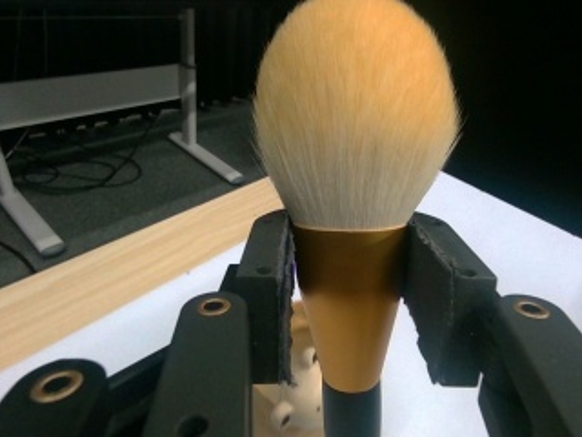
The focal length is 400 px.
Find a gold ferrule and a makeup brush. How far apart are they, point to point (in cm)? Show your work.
Gold ferrule: pixel (348, 261), depth ≈ 8.7 cm
Makeup brush: pixel (357, 108), depth ≈ 7.5 cm
Difference in the image plane ≈ 3.0 cm
Depth difference = 8.7 - 7.5 = 1.2 cm
Total distance = sqrt(difference in the image plane^2 + depth difference^2) = sqrt(3.0^2 + 1.2^2) = 3.2 cm
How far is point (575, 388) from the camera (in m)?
0.050
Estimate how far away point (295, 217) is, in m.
0.089
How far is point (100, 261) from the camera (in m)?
0.374
